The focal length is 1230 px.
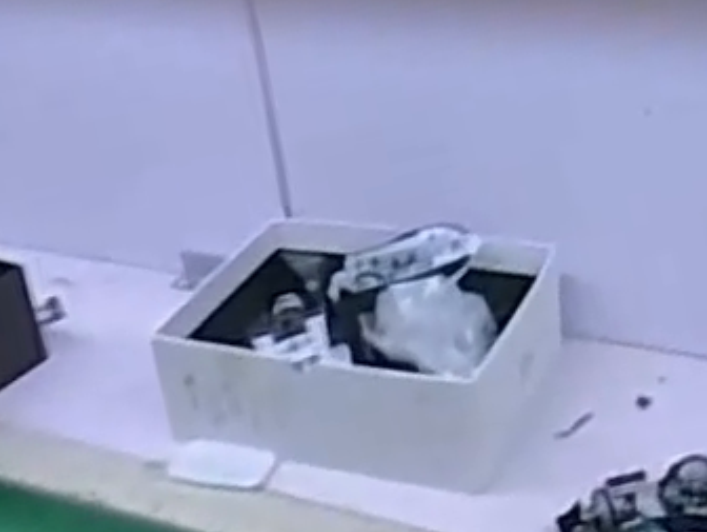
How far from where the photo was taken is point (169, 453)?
0.86m

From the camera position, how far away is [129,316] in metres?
1.05

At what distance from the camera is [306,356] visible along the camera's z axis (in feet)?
2.75

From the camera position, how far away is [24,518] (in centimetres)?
83.8

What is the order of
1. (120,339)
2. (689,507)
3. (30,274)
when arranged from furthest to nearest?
(30,274) → (120,339) → (689,507)

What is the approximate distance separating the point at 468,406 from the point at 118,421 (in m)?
0.30

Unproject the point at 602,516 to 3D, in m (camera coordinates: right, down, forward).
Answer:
(0.148, 0.149, 0.718)

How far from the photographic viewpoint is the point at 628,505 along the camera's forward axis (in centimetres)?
73.6

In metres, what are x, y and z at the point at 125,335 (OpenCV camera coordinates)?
(-0.188, 0.058, 1.025)

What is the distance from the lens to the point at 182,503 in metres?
0.82

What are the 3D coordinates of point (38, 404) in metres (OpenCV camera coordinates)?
(-0.241, 0.107, 0.954)

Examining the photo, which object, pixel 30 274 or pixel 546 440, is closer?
pixel 546 440

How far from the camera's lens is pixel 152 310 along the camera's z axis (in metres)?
1.06

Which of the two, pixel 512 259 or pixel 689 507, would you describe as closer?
pixel 689 507

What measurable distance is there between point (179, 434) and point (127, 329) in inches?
6.94

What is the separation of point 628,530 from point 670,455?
0.317 feet

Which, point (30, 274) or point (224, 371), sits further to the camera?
point (30, 274)

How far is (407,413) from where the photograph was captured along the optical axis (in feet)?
2.54

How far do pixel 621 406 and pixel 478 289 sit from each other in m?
0.13

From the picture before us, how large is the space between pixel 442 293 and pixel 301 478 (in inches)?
6.16

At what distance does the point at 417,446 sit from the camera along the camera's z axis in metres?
0.78

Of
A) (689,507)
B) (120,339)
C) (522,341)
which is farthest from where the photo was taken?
(120,339)

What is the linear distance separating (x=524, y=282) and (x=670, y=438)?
0.15 metres
